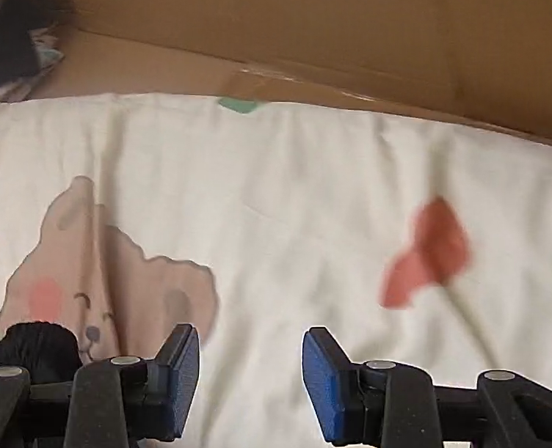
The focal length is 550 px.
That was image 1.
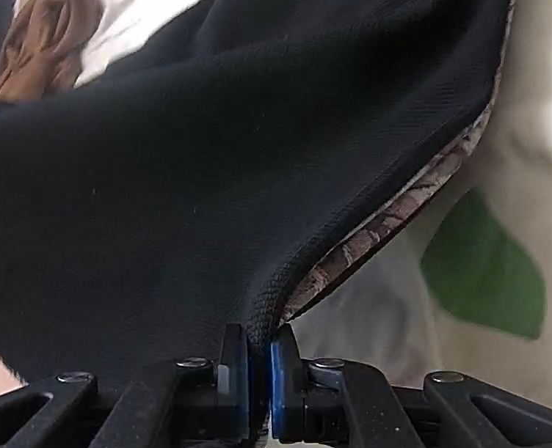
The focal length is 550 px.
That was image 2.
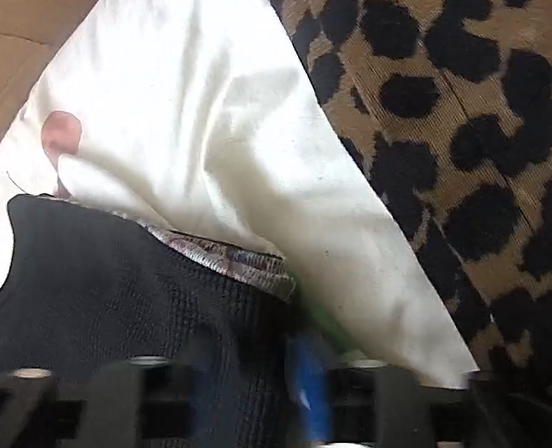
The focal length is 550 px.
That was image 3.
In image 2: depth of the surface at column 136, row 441 71 mm
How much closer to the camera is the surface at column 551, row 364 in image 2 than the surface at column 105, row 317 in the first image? 133 mm
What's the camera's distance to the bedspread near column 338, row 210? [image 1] 339 mm
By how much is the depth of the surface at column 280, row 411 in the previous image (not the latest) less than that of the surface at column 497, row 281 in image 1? 183 mm
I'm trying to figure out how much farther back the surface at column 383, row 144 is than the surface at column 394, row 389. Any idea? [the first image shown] 270 mm
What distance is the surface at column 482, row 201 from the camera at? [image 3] 108 mm
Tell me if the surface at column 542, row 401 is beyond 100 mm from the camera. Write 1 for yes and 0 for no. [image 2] 1
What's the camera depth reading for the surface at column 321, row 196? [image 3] 195 mm
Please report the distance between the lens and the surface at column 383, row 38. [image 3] 114 mm
